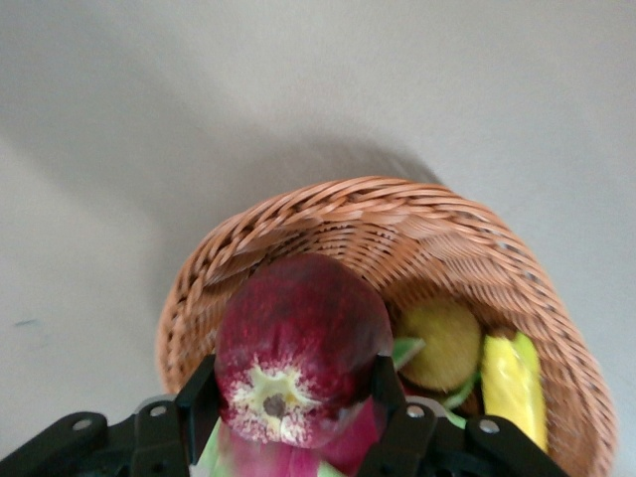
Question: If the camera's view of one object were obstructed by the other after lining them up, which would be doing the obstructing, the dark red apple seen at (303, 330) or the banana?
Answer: The dark red apple.

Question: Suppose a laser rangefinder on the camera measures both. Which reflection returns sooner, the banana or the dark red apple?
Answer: The dark red apple.

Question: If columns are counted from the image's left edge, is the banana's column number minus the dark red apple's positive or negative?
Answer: Positive.

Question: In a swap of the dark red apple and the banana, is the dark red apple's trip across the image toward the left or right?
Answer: Right.

